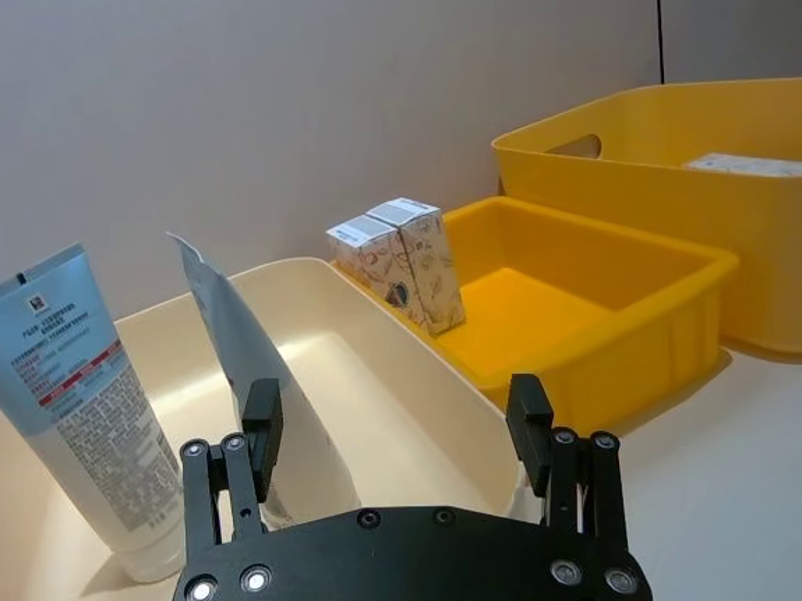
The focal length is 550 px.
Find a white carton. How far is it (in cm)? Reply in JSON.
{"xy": [416, 219], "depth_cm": 40.0}
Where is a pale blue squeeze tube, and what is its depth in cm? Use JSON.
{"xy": [38, 338], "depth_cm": 24.8}
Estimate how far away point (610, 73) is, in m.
0.537
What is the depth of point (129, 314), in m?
0.452
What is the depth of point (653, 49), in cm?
54.6
